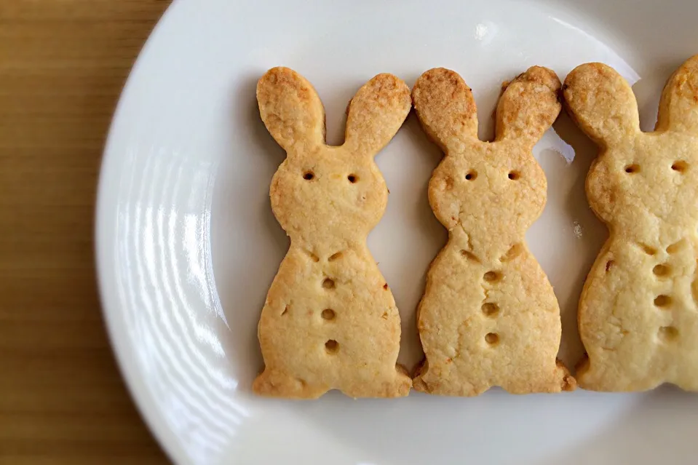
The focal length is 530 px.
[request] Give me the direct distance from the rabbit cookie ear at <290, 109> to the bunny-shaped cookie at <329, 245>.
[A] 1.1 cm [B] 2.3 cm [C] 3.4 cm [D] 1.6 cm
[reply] [C] 3.4 cm
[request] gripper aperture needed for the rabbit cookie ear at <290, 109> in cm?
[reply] 1.5 cm
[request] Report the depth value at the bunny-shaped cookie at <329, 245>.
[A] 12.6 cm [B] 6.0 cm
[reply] [A] 12.6 cm
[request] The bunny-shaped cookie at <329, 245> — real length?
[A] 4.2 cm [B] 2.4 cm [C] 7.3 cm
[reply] [C] 7.3 cm
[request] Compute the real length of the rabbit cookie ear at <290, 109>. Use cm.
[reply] 2.1 cm
